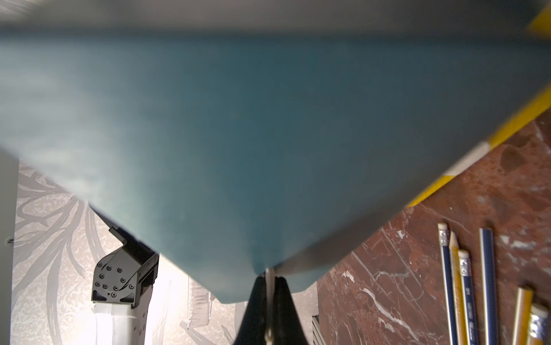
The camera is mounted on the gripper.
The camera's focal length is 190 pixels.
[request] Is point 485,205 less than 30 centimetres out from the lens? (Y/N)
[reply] Y
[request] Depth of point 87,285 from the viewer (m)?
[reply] 0.613 metres
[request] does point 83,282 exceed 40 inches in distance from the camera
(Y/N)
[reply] N
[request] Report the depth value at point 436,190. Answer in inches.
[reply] 8.0 inches
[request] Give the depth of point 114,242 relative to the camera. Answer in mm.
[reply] 630 millimetres
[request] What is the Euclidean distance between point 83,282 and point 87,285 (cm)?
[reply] 1.6 centimetres
